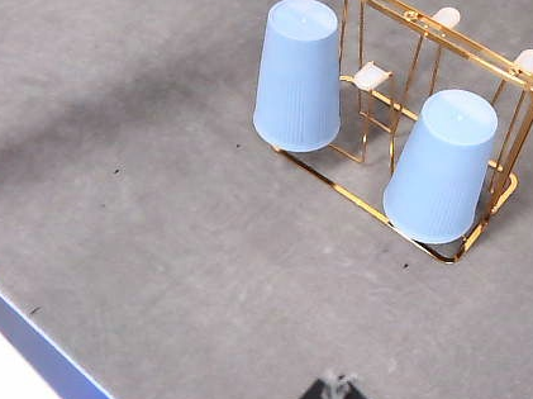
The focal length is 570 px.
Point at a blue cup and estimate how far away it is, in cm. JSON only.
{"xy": [295, 118], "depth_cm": 48.8}
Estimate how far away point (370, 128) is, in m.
0.596
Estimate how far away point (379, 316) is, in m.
0.501
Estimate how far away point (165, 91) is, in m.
0.610
